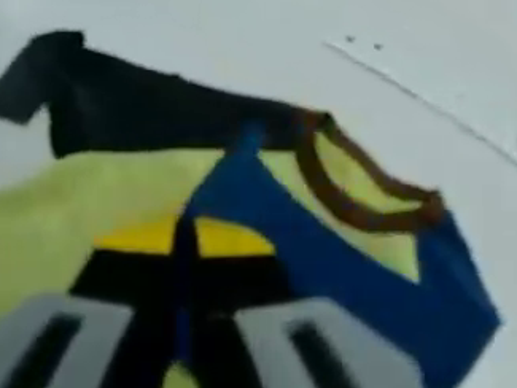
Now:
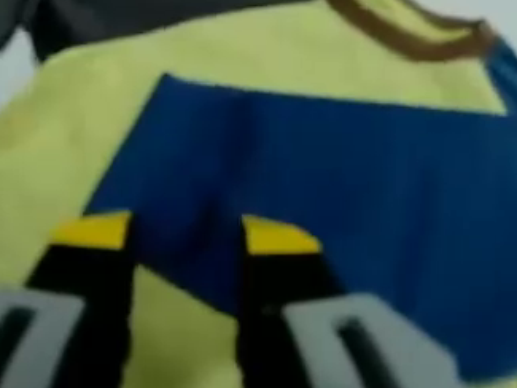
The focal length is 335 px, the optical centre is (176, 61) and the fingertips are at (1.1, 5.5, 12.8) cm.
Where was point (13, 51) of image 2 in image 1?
[34, 125]
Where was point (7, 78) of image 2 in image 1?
[25, 151]
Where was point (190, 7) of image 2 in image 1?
[182, 131]
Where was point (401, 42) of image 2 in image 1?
[345, 210]
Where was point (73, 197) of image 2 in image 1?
[62, 272]
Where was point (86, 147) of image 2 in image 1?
[80, 238]
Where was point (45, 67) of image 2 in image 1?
[57, 163]
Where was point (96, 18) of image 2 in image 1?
[103, 122]
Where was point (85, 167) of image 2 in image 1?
[73, 253]
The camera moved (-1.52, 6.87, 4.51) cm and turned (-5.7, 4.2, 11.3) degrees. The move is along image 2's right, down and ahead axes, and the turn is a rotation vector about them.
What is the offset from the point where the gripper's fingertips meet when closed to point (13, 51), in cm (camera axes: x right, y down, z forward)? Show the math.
Match in image 1: (34, 125)
Lens distortion: too large to triangulate
Estimated depth ~ 23.6 cm
Right of the camera ~ -12.5 cm
Down from the camera ~ -0.7 cm
Offset = (right, down, depth) - fingertips = (-12.5, -0.7, 23.6) - (1.1, 5.5, 12.8) = (-13.6, -6.2, 10.8) cm
Between the fingers? no
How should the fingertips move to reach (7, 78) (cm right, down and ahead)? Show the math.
Match in image 1: (25, 151)
Lens distortion: too large to triangulate
Estimated depth ~ 21.7 cm
Right of the camera ~ -12.1 cm
Down from the camera ~ 1.2 cm
Offset = (right, down, depth) - fingertips = (-12.1, 1.2, 21.7) - (1.1, 5.5, 12.8) = (-13.2, -4.3, 8.9) cm
Between the fingers? no
